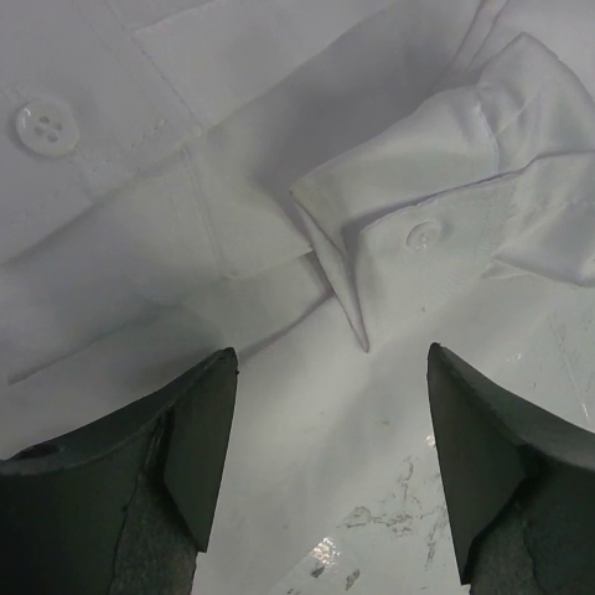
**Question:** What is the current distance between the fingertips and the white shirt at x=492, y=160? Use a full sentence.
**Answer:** The Euclidean distance from the gripper fingertips to the white shirt at x=492, y=160 is 7.5 cm.

